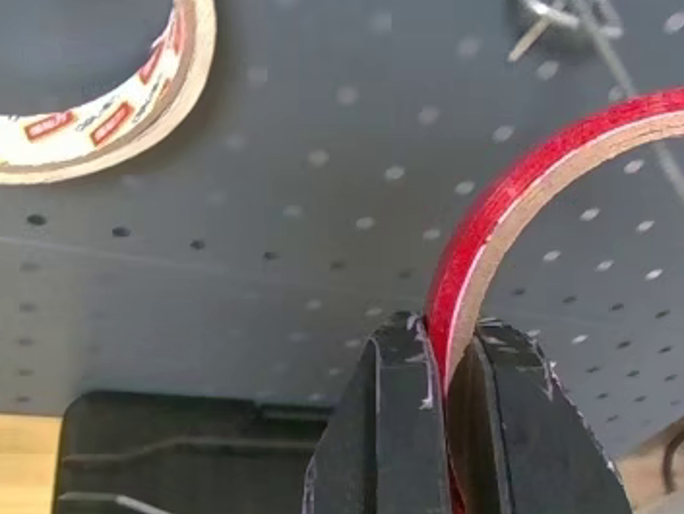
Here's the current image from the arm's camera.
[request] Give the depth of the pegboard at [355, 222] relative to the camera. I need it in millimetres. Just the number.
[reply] 252
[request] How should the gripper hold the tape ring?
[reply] Pinch its rim firmly without crushing it.
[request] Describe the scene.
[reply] A dark gripper pinches the rim of a roll of tape in front of a grey perforated panel. Another roll with printing inside its core is at the upper left, and a metal fitting is at the top right. A black object and a bit of light wood-coloured surface are at the lower left.
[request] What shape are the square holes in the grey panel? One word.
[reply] Round
